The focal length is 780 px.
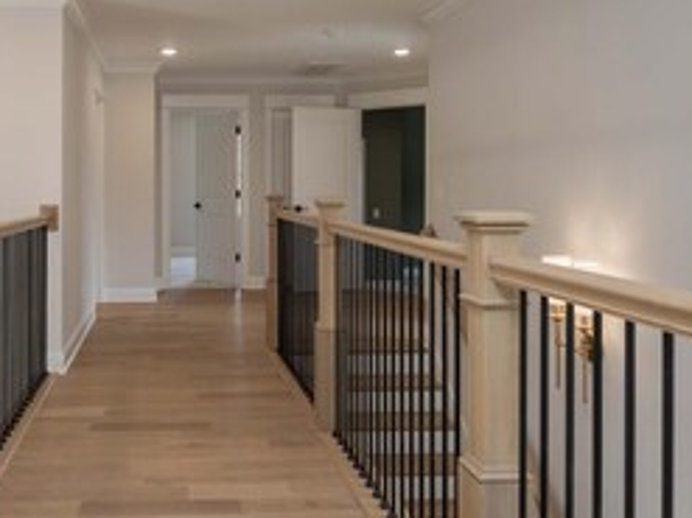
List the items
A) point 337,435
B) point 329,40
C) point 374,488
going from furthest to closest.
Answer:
point 329,40 → point 337,435 → point 374,488

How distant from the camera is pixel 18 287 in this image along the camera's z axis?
143 inches

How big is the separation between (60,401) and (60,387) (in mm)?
291

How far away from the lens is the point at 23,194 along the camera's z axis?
4.36 metres

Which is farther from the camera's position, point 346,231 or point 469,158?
point 469,158

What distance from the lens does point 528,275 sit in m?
1.65

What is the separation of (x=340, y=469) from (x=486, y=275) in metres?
1.54

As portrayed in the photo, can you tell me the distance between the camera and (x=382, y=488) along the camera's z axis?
2886 millimetres

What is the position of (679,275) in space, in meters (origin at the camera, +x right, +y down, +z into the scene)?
(1.11, 0.04, 3.00)

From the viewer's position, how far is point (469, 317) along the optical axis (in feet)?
6.16

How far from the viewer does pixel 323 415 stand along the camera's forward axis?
3591 mm

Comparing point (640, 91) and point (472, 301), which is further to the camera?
point (640, 91)

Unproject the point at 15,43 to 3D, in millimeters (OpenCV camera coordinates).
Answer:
(-1937, -1262, 4227)

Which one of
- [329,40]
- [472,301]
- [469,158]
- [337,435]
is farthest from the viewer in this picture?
[329,40]

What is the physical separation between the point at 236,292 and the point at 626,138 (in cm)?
519

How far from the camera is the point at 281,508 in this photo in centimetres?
273

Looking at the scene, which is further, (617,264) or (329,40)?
(329,40)

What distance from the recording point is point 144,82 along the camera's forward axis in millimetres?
7041

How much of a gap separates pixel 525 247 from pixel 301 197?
152 inches

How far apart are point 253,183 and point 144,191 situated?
1.29m

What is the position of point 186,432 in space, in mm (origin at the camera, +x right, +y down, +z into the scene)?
(-726, 764, 3469)

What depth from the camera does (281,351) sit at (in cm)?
497

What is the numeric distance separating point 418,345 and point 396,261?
0.43 metres
